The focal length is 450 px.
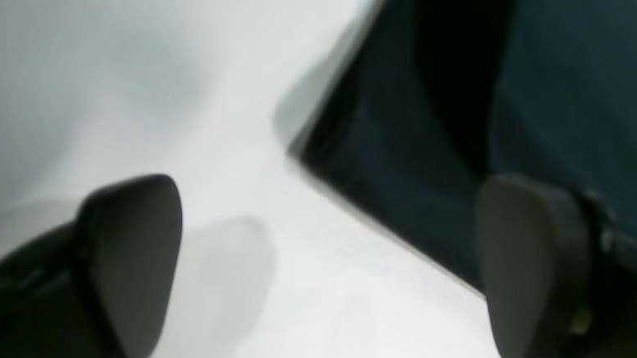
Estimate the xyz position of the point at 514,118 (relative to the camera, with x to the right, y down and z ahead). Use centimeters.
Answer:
(10.3, -3.2, 23.4)

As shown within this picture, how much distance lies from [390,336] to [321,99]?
0.339 feet

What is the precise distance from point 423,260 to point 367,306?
35mm

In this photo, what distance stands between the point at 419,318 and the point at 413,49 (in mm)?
123

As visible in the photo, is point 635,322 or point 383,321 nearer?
point 635,322

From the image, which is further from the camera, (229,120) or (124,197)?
(229,120)

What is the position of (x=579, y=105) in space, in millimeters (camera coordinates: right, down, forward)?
(153, -43, 259)

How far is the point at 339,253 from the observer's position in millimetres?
181

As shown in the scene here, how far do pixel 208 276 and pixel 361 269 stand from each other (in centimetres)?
6.2

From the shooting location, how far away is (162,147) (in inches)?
6.35

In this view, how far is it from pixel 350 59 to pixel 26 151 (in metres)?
0.126

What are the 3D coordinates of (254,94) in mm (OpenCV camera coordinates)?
(-25, -33, 178)

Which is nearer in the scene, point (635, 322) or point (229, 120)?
point (635, 322)

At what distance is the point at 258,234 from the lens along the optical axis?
170mm

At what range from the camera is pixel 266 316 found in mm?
166

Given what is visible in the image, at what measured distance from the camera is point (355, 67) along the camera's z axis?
19.8cm

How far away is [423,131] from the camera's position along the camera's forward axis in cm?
20.7

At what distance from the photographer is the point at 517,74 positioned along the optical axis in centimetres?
23.9

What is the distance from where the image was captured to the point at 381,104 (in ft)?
0.656

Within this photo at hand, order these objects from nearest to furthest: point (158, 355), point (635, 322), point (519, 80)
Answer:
point (635, 322) < point (158, 355) < point (519, 80)

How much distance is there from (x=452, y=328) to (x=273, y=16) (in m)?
0.155

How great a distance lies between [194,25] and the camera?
17.3 cm

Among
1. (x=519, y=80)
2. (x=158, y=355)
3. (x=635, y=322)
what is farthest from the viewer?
(x=519, y=80)
